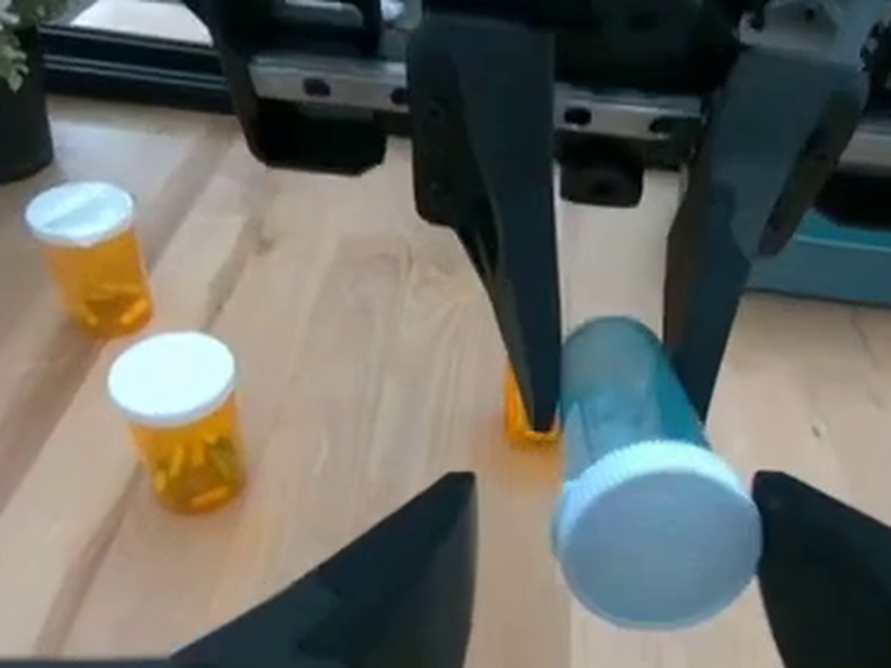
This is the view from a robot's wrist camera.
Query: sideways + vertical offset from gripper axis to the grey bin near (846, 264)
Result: 17.2 cm right, 4.9 cm down
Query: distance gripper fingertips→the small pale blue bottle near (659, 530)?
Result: approximately 1.2 cm
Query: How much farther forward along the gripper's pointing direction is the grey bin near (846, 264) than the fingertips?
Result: approximately 35.6 cm
